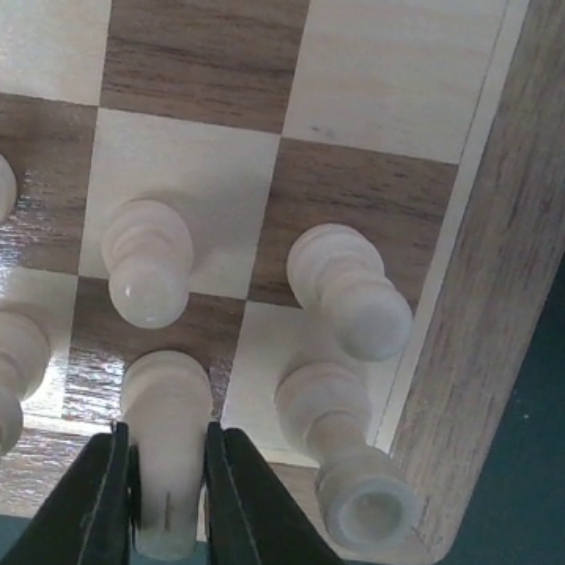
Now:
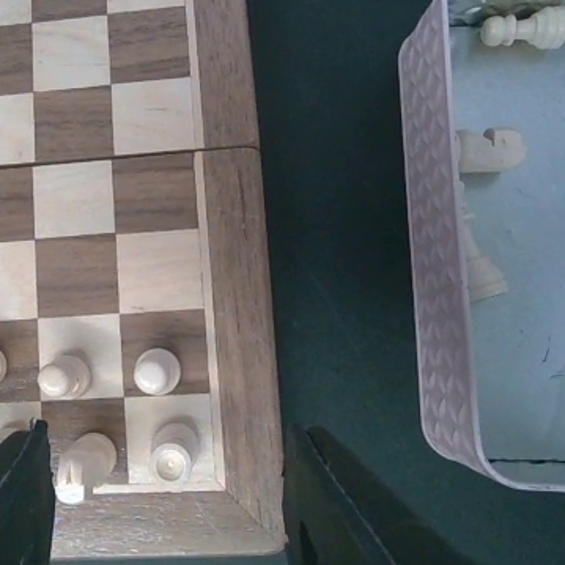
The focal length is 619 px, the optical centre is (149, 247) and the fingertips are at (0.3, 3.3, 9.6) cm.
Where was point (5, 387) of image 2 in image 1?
[6, 238]
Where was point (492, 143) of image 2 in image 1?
out of view
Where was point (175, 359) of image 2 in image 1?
[377, 257]
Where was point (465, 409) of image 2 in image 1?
out of view
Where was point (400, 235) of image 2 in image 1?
out of view
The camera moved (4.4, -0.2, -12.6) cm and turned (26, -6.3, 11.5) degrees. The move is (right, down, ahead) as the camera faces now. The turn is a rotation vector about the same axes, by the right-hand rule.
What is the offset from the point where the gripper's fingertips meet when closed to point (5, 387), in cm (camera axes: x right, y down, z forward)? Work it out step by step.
In image 1: (6, 238)
Lens distortion: small
Corrected for the turn = (6, 238) rotated by (-26, 6.3, -11.5) degrees = (96, 559)
Parallax in y = 559 - 387 = 172 px
Pixels from centre = 559 - 247 = 312 px
Depth = (focal length × move down - pixels from centre × move ahead) / parallax = (619 × (-0.2) - 312 × (-12.6)) / 172 = (-123.8 - (-3931.2)) / 172 = 3807.4 / 172 = 22.1 cm
Right of the camera = (x - centre x) × depth / focal length = (5 - 149) × 22.1 / 619 = -5.1 cm
Down from the camera = (y - centre y) × depth / focal length = (387 - 247) × 22.1 / 619 = 5.0 cm
Offset = (right, down, depth) - fingertips = (-5.1, 5.0, 22.1) - (0.3, 3.3, 9.6) = (-5.4, 1.7, 12.5) cm
Between the fingers? no
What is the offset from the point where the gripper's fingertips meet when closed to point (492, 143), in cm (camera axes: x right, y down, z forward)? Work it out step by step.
In image 1: out of view, so can't triangulate
Depth by eye ≈ 22.3 cm
Right of the camera ≈ 12.5 cm
Down from the camera ≈ -3.8 cm
Offset = (right, down, depth) - fingertips = (12.5, -3.8, 22.3) - (0.3, 3.3, 9.6) = (12.2, -7.1, 12.7) cm
Between the fingers? no
